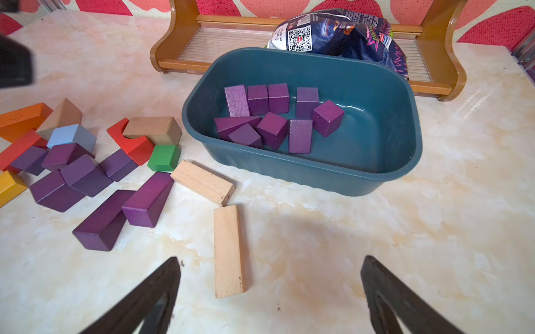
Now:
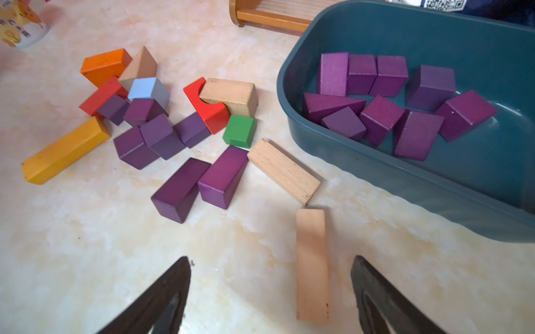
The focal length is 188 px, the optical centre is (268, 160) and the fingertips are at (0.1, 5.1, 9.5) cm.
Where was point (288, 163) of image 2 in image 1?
[206, 175]
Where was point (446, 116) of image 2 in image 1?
[315, 119]
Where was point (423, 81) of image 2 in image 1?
[299, 98]
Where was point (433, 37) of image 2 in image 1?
[300, 68]
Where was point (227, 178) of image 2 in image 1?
[151, 198]
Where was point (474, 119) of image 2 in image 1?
[331, 118]
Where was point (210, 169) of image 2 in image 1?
[135, 194]
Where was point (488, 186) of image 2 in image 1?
[351, 162]
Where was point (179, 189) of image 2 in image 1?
[104, 218]
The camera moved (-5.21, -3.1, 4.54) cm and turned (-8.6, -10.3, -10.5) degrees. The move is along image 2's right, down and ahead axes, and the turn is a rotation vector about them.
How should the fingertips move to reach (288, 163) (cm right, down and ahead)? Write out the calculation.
In image 1: (206, 175)
Lens distortion: small
With the camera's turn undone = (206, 175) rotated by (8.6, 10.3, 10.5) degrees = (242, 139)
Parallax in x = 242 - 288 = -46 px
Pixels from centre = 242 - 268 = -26 px
Depth = (focal length * move right - pixels from centre * move ahead) / parallax = (188 * (-5.21) - (-26) * 4.54) / (-46) = (-979.48 - (-118.04)) / (-46) = -861.44 / (-46) = 18.7 cm
Right of the camera = (x - centre x) * depth / focal length = (288 - 268) * 18.7 / 188 = 2.0 cm
Down from the camera = (y - centre y) * depth / focal length = (163 - 160) * 18.7 / 188 = 0.3 cm
From the fingertips = (right, down, depth) - fingertips = (2.0, 0.3, 18.7) - (0.1, 5.1, 9.5) = (1.9, -4.8, 9.2) cm
Between the fingers? no
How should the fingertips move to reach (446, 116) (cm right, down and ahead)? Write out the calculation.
In image 1: (315, 119)
Lens distortion: small
With the camera's turn undone = (315, 119) rotated by (8.6, 10.3, 10.5) degrees = (366, 98)
Parallax in x = 366 - 446 = -80 px
Pixels from centre = 366 - 268 = 98 px
Depth = (focal length * move right - pixels from centre * move ahead) / parallax = (188 * (-5.21) - 98 * 4.54) / (-80) = (-979.48 - 444.92) / (-80) = -1424.4 / (-80) = 17.8 cm
Right of the camera ≈ 17.0 cm
Down from the camera ≈ -3.9 cm
From the fingertips = (right, down, depth) - fingertips = (17.0, -3.9, 17.8) - (0.1, 5.1, 9.5) = (16.9, -9.0, 8.3) cm
Between the fingers? no
